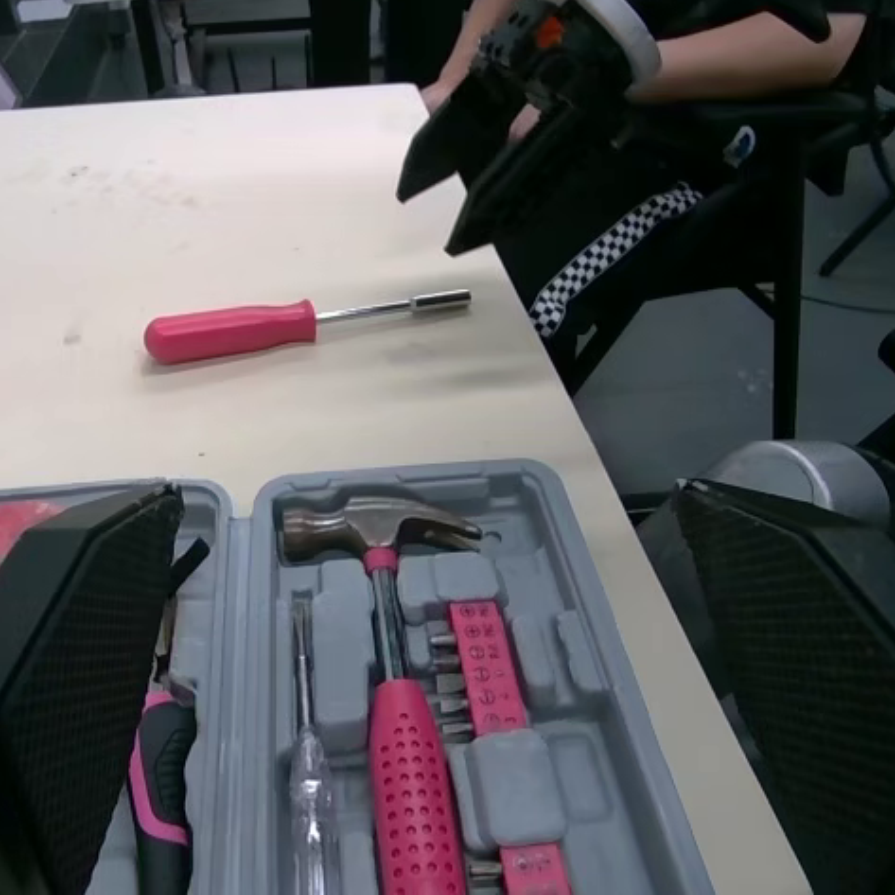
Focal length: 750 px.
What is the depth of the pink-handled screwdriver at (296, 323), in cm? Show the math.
True size ≈ 17.1 cm
Opposite edges: (144, 343), (469, 301)
Size in pixels = sqrt((469 - 144)^2 + (343 - 301)^2) = 328 px
Depth = focal length * true size / size in pixels = 750 * 17.1 / 328 = 39.1 cm
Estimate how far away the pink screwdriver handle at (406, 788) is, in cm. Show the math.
True size ≈ 2.2 cm
Opposite edges: (371, 792), (448, 785)
Size in pixels = sqrt((448 - 371)^2 + (792 - 785)^2) = 77 px
Depth = focal length * true size / size in pixels = 750 * 2.2 / 77 = 21.4 cm
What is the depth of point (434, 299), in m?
0.405
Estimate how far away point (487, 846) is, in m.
0.198
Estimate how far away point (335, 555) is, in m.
0.276
